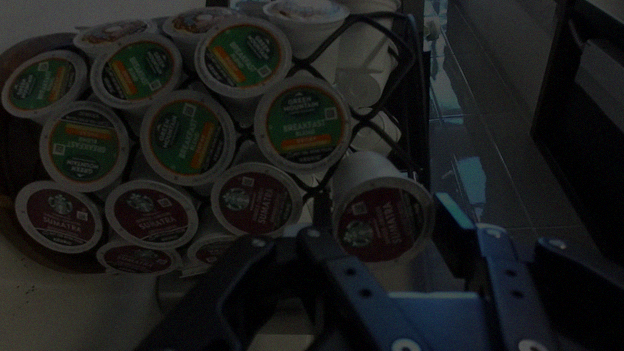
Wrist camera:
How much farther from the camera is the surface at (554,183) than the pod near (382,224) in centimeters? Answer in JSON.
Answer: {"answer_cm": 59.2}
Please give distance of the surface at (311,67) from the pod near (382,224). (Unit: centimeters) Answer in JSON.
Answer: {"answer_cm": 9.0}
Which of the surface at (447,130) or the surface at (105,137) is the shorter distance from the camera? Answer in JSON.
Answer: {"answer": "surface at (105,137)"}
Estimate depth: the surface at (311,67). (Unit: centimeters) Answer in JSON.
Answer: {"answer_cm": 19.1}
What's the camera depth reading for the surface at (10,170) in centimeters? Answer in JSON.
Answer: {"answer_cm": 21.4}
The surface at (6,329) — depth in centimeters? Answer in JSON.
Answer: {"answer_cm": 23.1}
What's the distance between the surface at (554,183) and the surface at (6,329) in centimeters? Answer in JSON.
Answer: {"answer_cm": 88.5}
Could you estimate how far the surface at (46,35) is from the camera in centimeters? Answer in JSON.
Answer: {"answer_cm": 24.9}
